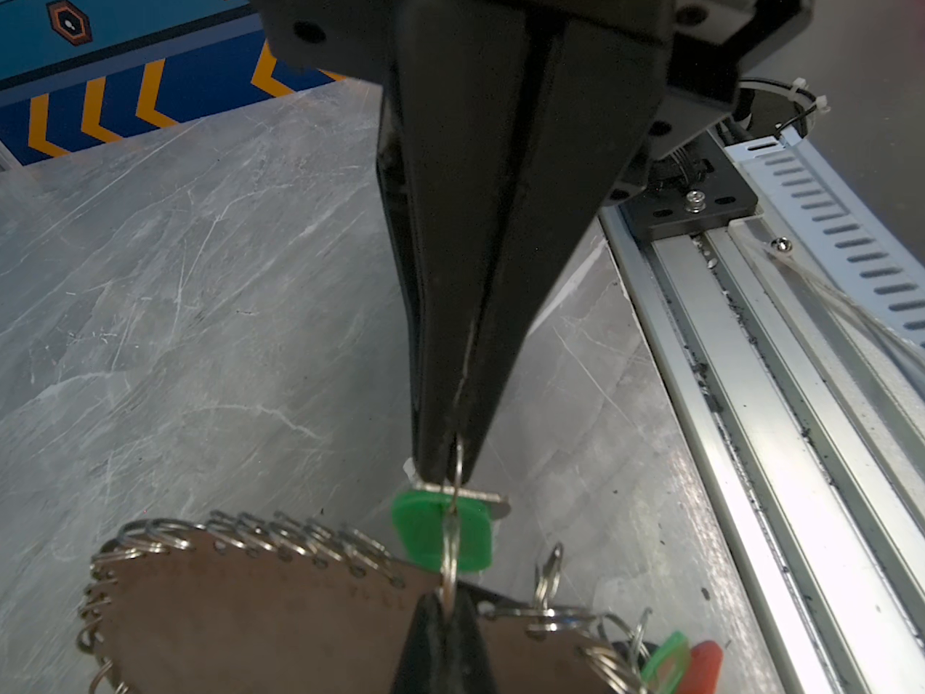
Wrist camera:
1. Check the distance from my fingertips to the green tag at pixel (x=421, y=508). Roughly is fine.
2 cm
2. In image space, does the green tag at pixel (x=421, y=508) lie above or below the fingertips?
above
